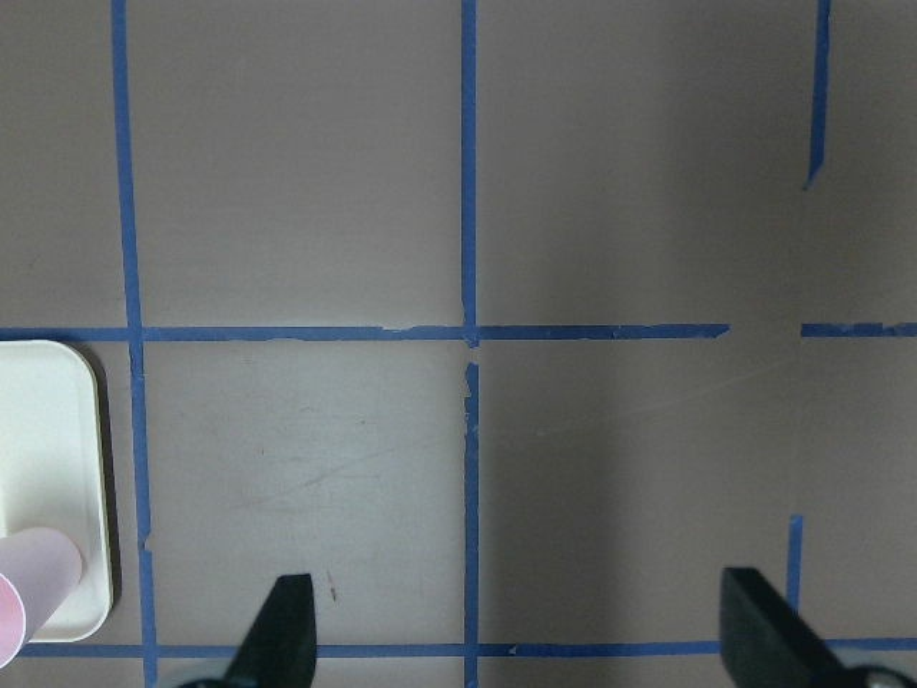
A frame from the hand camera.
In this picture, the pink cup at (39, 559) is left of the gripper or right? left
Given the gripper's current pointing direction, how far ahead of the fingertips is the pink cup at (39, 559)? around 10.6 in
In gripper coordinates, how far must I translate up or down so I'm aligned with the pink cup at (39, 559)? 4.6 in down
